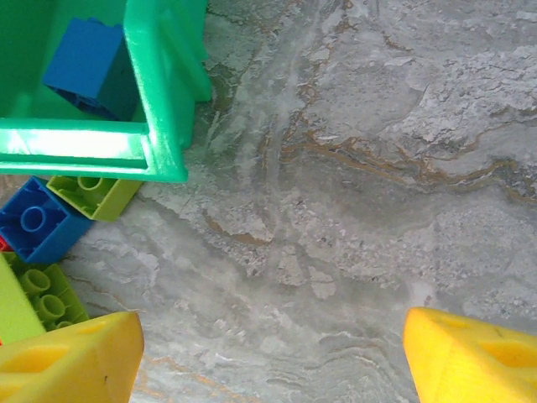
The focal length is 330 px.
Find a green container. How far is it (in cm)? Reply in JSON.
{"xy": [49, 138], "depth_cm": 14.7}
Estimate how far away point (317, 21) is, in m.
0.189
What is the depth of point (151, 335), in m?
0.167
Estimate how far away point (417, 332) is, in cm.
8.6
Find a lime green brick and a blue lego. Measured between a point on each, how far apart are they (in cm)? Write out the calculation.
Lime green brick: at (99, 197), depth ≈ 16.7 cm
Blue lego: at (42, 227), depth ≈ 16.1 cm
Difference in the image plane ≈ 3.0 cm
Depth difference = 16.7 - 16.1 = 0.6 cm
Distance = √(difference in the image plane² + depth difference²) = √(3.0² + 0.6²) = 3.1 cm
